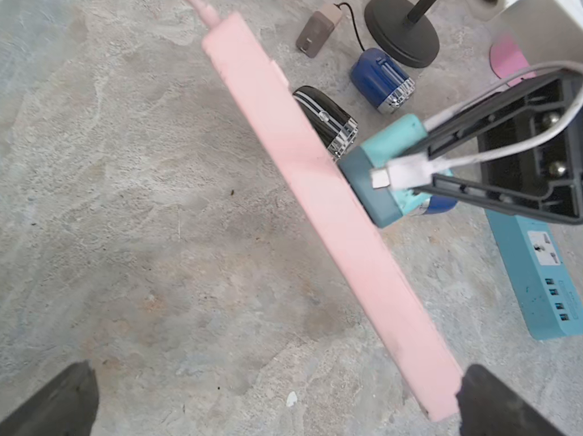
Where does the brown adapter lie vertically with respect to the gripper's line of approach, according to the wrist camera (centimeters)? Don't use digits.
Up three centimetres.

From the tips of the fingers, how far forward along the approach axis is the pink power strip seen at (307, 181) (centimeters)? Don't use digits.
Eleven centimetres.

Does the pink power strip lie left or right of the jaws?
Right.

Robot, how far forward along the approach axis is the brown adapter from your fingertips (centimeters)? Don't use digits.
Thirty-five centimetres.

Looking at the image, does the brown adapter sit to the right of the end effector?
Yep.

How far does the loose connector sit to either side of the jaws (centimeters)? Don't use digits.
Right six centimetres.

